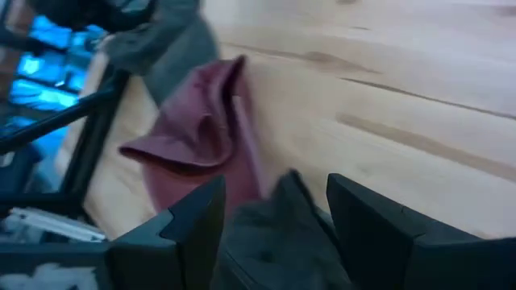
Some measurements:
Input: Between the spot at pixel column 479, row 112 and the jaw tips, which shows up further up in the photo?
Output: The spot at pixel column 479, row 112.
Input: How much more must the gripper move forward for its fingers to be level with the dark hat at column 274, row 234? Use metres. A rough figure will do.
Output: 0.12 metres.
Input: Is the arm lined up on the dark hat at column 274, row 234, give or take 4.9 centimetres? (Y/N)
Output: N.
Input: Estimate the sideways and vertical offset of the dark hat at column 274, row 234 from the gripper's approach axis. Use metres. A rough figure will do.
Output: 0.01 metres right, 0.12 metres down.
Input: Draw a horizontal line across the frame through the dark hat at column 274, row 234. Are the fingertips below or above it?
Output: Above.
